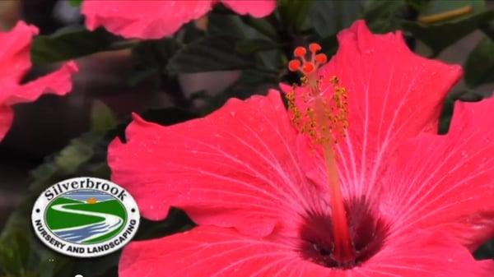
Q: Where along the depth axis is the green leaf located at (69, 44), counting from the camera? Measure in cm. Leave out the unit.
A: 58.0
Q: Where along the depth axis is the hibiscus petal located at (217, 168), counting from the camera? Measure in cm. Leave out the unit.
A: 45.1
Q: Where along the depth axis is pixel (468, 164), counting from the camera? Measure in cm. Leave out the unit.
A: 43.6
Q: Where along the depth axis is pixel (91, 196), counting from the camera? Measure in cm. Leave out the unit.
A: 46.1
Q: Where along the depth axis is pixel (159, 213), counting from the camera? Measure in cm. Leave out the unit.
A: 43.5
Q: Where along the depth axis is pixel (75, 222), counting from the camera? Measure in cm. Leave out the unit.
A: 45.7
